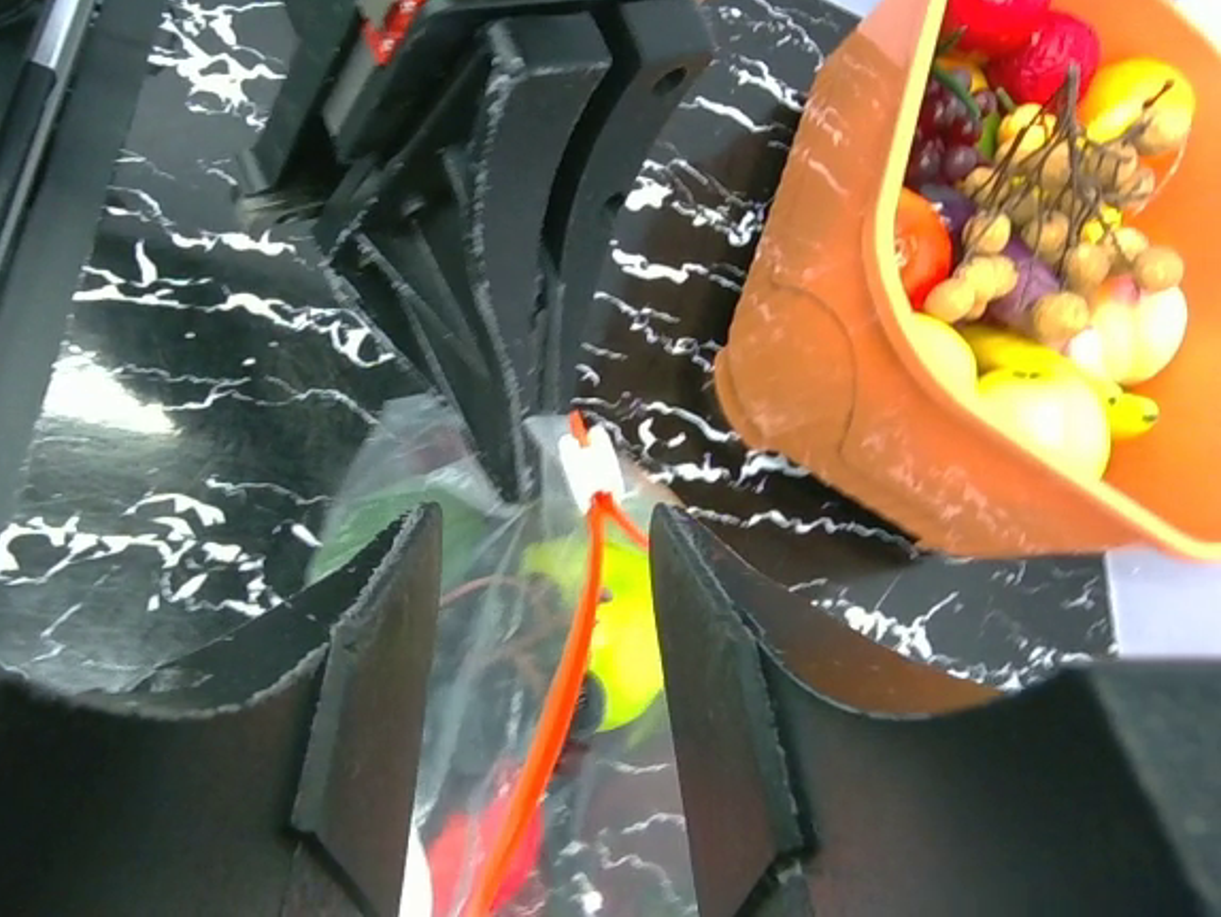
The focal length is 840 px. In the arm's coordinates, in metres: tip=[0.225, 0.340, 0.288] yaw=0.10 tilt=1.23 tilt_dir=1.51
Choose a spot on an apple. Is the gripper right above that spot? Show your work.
Apple: at (1051, 415)
Spot straight below the gripper: (303, 631)
Offset right in the picture ≈ 0.330 m
Offset up in the picture ≈ 0.101 m
Picture right, in the arm's axes = (cos(yaw), sin(yaw)) = (cos(0.10), sin(0.10)) = (0.995, 0.100)
Picture up, in the arm's axes = (-sin(yaw), cos(yaw)) = (-0.100, 0.995)
Move = offset right * picture right + offset up * picture up = 0.330 * (0.995, 0.100) + 0.101 * (-0.100, 0.995) = (0.318, 0.133) m
Goal = tip + move = (0.225, 0.340) + (0.318, 0.133) = (0.543, 0.473) m
Distance to move = sqrt(0.318^2 + 0.133^2) = 0.345 m
Lined up (within 0.02 m)? 0.345 >= 0.02, so no
